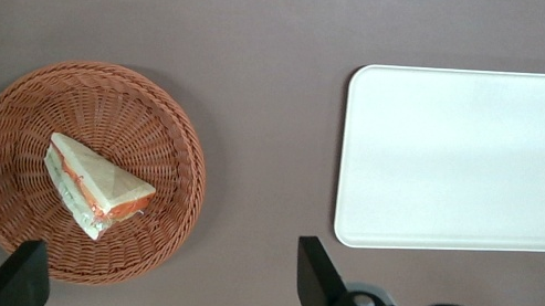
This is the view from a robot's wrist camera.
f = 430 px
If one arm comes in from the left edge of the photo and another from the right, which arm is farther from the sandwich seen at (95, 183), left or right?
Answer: Right
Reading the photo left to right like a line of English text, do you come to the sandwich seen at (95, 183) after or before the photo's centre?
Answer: Before
